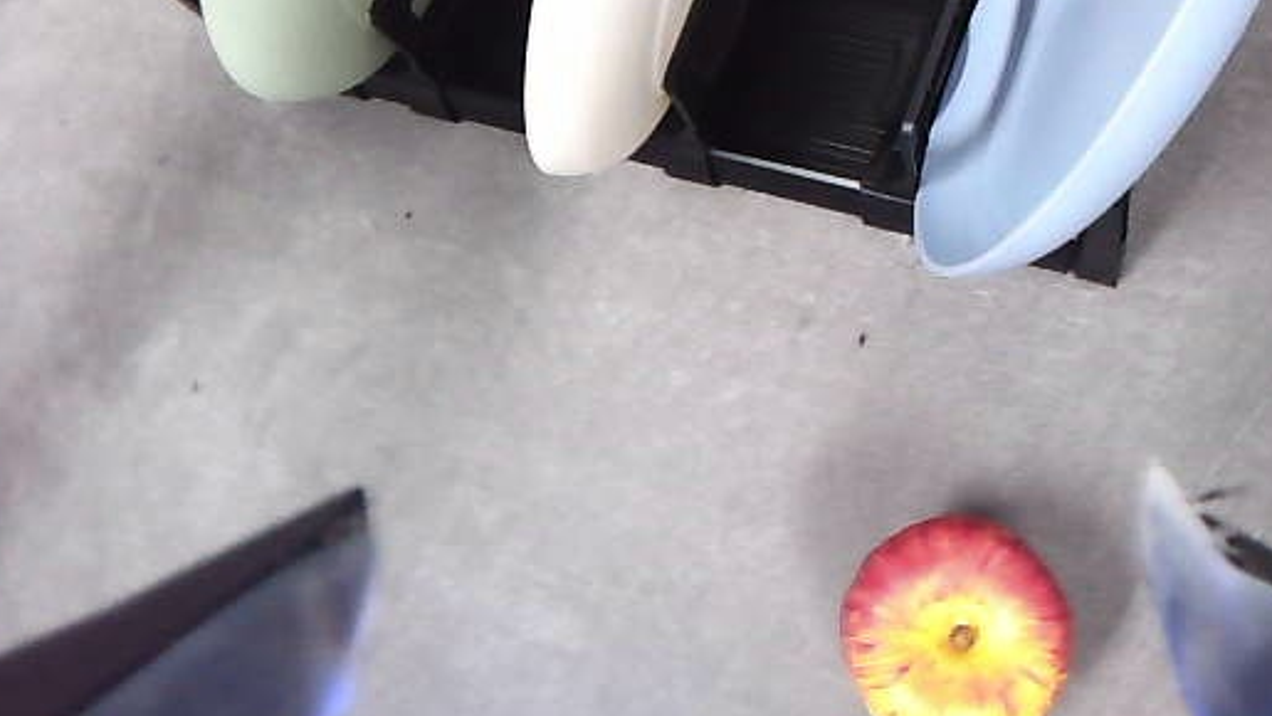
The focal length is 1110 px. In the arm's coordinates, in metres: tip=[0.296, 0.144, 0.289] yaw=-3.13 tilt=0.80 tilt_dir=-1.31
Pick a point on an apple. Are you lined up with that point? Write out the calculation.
Apple: pixel (957, 616)
Where the gripper would land, going straight down: (950, 685)
Gap right in the picture ≈ 0.007 m
Gap up in the picture ≈ 0.016 m
Picture right, in the arm's axes = (cos(yaw), sin(yaw)) = (cos(-3.13), sin(-3.13)) = (-1.000, -0.012)
Picture up, in the arm's axes = (-sin(yaw), cos(yaw)) = (0.012, -1.000)
Move = gap right * picture right + gap up * picture up = 0.007 * (-1.000, -0.012) + 0.016 * (0.012, -1.000) = (-0.007, -0.016) m
Goal = tip + move = (0.296, 0.144) + (-0.007, -0.016) = (0.289, 0.128) m
Distance to move = sqrt((-0.007)^2 + (-0.016)^2) = 0.017 m
Lined up (within 0.02 m)? 0.017 < 0.02, so yes
